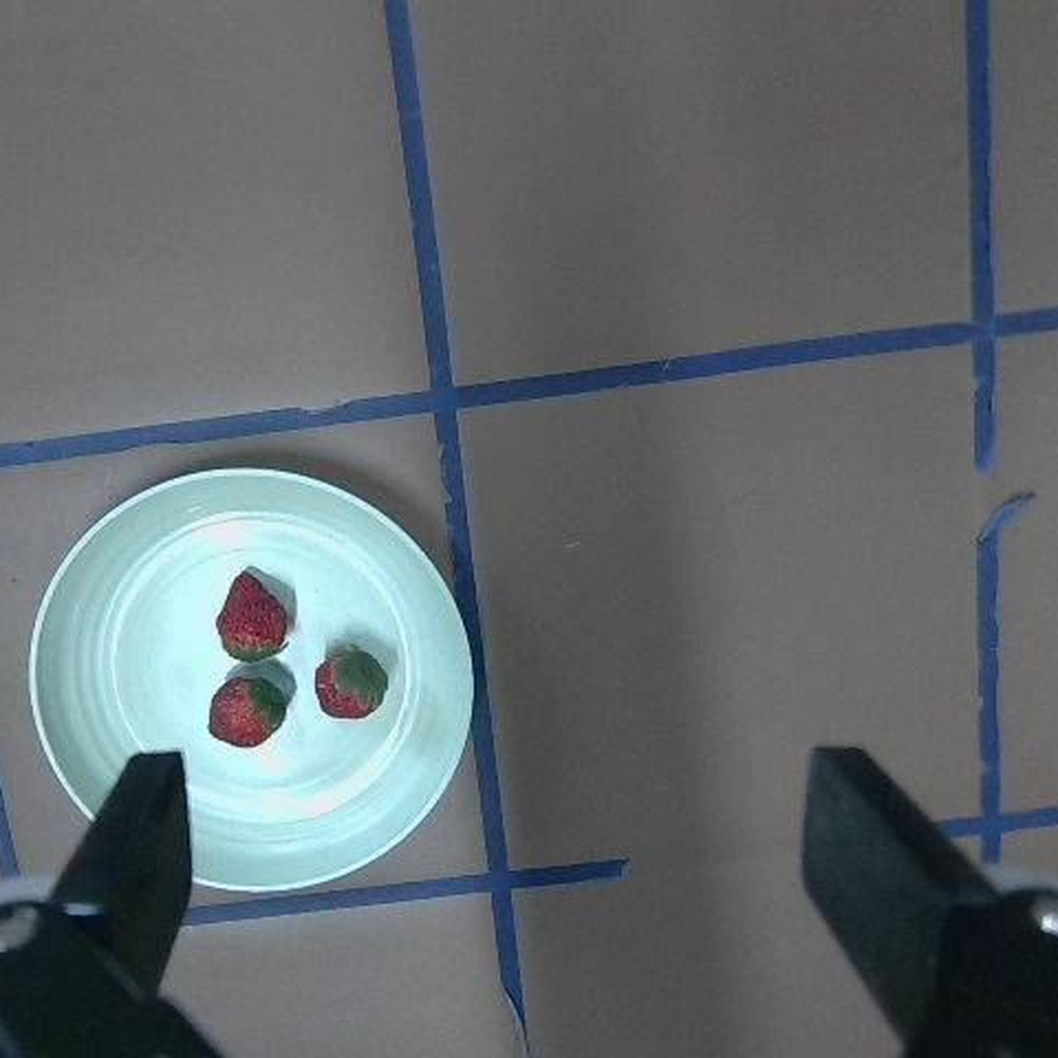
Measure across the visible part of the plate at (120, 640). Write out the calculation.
Actual size: about 20.0 cm
Opposite edges: (65, 560), (444, 793)
Size in the image = sqrt((444 - 65)^2 + (793 - 560)^2) = 445 px
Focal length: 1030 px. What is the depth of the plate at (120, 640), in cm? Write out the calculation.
Distance from the camera = focal length * actual size / size in the image = 1030 * 20.0 / 445 = 46.3 cm
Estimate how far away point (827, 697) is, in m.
0.485
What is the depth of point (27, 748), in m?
0.495
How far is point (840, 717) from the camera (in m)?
0.487
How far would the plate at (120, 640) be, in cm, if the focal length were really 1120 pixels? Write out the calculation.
Distance from the camera = focal length * actual size / size in the image = 1120 * 20.0 / 445 = 50.3 cm
